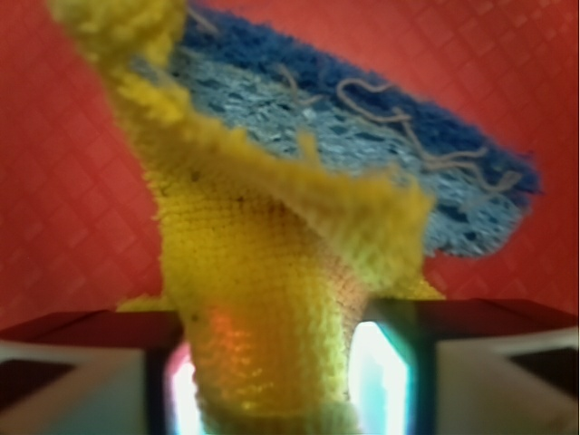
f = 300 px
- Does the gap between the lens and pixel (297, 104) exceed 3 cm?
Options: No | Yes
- Yes
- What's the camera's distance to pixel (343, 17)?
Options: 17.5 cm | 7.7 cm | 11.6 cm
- 7.7 cm
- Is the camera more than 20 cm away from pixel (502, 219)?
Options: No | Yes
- No
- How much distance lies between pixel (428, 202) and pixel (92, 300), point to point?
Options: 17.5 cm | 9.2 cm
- 9.2 cm
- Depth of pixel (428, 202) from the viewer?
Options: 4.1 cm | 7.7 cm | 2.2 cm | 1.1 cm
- 7.7 cm
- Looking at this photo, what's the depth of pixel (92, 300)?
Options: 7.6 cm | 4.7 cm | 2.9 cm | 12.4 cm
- 7.6 cm
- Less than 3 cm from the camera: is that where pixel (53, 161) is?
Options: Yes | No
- No
